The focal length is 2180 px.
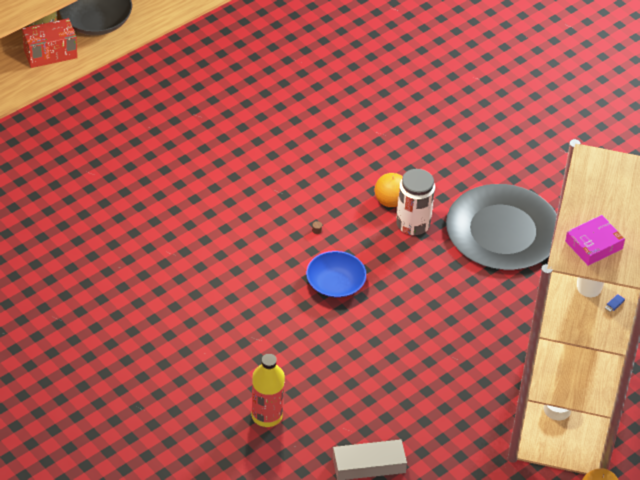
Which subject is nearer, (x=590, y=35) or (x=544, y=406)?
(x=544, y=406)

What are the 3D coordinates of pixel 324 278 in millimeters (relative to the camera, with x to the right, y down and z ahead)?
(10, 84, 4774)

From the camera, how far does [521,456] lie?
4475mm

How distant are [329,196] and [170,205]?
0.36 metres

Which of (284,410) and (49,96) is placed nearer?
(284,410)

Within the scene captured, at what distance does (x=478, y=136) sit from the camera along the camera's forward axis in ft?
16.69

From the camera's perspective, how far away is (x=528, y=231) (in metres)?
4.89

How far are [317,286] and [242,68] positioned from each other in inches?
27.84

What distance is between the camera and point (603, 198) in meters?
4.15

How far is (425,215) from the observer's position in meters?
4.83

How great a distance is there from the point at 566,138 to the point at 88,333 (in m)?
1.24

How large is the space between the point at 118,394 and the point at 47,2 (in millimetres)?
976

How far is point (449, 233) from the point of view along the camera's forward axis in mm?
4862

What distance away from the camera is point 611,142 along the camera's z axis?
5092 millimetres

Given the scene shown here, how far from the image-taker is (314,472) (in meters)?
4.43

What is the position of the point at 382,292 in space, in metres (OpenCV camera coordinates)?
(0.136, 0.115, 4.760)

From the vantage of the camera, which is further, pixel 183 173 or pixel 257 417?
pixel 183 173
